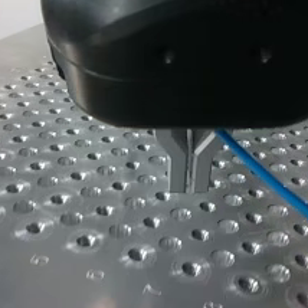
[request] Which is farther from the spot the photo was taken from, the surface at 277,236 or the surface at 52,137?
[reply] The surface at 52,137
[request] The surface at 291,178 or the surface at 176,241: which one is nearer the camera?
[reply] The surface at 176,241
[request] How much distance separates the camera from the surface at 144,183?
[reply] 20.1 centimeters
[request] What's the distance from my viewpoint to the surface at 151,146?
[reply] 23.3 centimeters
